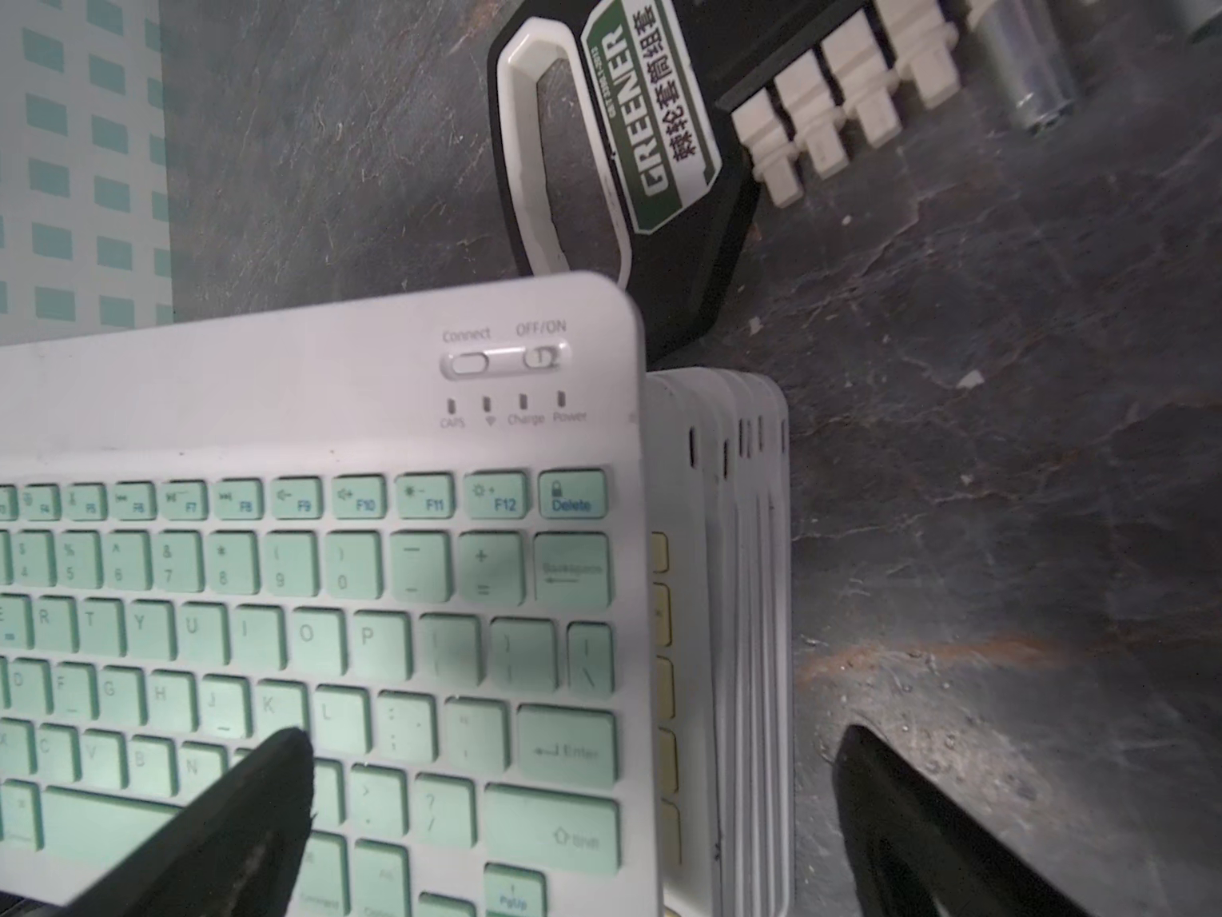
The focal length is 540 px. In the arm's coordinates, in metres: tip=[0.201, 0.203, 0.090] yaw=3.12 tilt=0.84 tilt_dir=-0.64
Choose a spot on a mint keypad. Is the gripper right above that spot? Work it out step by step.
Mint keypad: at (234, 623)
Spot straight below the gripper: (597, 760)
Gap right in the image ≈ -0.080 m
Gap up in the image ≈ 0.015 m
Image right, in the arm's axes = (cos(yaw), sin(yaw)) = (cos(3.12), sin(3.12)) = (-1.000, 0.022)
Image up, in the arm's axes = (-sin(yaw), cos(yaw)) = (-0.022, -1.000)
Move = gap right × image right + gap up × image up = -0.080 × (-1.000, 0.022) + 0.015 × (-0.022, -1.000) = (0.080, -0.017) m
New position = tip + move = (0.201, 0.203) + (0.080, -0.017) = (0.281, 0.186) m
Length of the move = √(0.080² + (-0.017)²) = 0.082 m
Lined up (within 0.02 m)? 0.082 ≥ 0.02, so no
